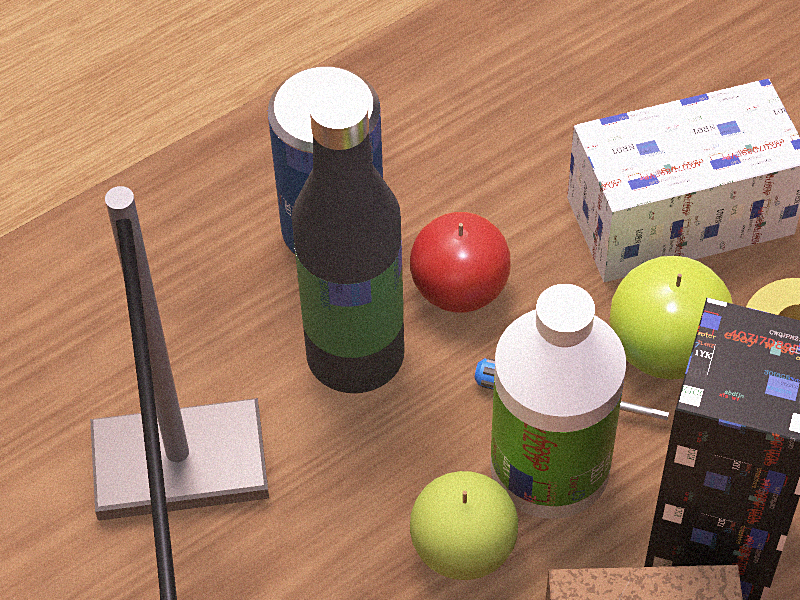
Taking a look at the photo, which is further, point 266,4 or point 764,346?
point 266,4

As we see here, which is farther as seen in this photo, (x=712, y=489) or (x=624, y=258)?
(x=624, y=258)

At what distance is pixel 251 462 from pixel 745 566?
0.942 ft

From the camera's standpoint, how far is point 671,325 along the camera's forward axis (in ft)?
3.584

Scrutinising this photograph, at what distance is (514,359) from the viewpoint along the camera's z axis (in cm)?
100.3

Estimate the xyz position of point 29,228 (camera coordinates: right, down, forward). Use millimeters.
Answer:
(-237, -46, 1215)

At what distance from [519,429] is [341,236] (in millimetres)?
141

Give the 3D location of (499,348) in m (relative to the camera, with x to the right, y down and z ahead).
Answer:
(0.053, 0.026, 1.019)

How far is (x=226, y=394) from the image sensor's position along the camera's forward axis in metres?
1.143

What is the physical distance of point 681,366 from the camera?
1.104 m

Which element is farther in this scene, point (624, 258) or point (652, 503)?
point (624, 258)

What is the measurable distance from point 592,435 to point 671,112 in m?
0.243

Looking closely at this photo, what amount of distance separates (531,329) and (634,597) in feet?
0.489

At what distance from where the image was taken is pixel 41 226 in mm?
1216

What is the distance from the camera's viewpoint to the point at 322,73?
1.124 metres

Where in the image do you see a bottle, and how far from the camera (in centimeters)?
(556, 405), 99.5 centimeters

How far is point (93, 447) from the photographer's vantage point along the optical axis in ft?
3.632

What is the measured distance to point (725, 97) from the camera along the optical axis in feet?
3.839
